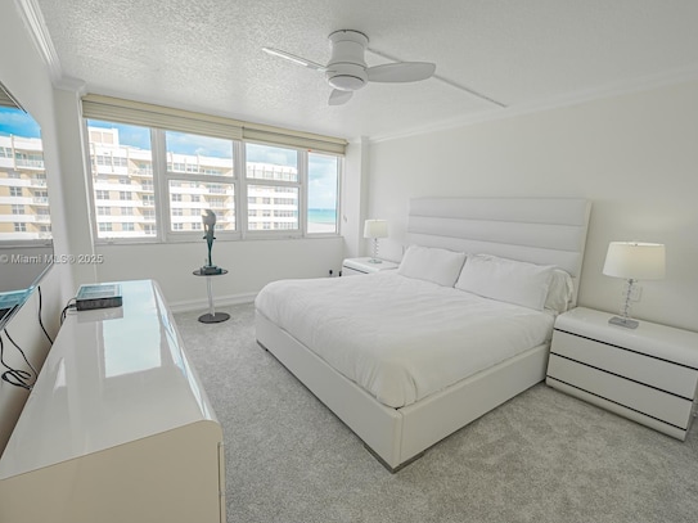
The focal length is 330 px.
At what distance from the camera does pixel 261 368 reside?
2.75 metres

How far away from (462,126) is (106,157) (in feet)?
12.7

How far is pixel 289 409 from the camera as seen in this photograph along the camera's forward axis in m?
2.22

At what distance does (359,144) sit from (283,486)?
428 cm

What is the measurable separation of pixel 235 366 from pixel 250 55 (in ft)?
7.65

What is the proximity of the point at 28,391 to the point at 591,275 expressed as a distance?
3660 millimetres

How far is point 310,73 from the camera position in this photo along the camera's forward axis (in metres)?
2.57

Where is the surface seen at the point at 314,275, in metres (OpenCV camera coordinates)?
(-0.53, 0.21, 5.13)

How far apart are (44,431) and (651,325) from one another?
10.8ft

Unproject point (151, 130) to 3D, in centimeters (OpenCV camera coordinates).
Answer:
(-221, -147, 375)

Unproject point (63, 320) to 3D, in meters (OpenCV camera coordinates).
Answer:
(-1.60, 0.33, 1.89)

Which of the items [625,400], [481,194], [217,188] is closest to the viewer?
[625,400]

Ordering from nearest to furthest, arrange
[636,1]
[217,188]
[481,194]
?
[636,1], [481,194], [217,188]

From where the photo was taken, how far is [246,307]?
4.28 meters

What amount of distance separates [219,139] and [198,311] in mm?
2139

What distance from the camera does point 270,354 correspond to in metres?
3.00

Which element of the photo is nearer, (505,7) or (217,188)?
(505,7)

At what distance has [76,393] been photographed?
1.11 metres

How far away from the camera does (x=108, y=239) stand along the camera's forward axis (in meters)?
3.66

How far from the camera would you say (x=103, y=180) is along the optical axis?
141 inches

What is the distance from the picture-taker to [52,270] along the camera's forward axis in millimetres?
2015

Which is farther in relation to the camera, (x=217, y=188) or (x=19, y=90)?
(x=217, y=188)

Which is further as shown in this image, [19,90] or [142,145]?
[142,145]
